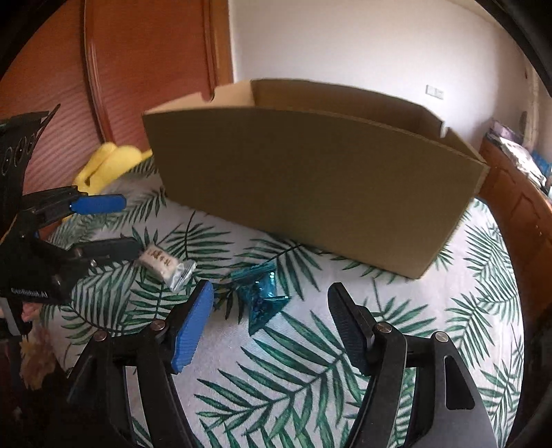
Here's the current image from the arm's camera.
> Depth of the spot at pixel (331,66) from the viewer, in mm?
approx. 1392 mm
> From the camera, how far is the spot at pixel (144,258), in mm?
approx. 172 mm
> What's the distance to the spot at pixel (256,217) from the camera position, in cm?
approx. 20.1 cm
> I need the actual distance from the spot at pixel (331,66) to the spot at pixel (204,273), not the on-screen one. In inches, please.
approx. 78.2 in
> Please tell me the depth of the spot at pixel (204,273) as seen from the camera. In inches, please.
approx. 7.0 in
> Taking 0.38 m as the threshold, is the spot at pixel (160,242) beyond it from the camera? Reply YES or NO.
NO
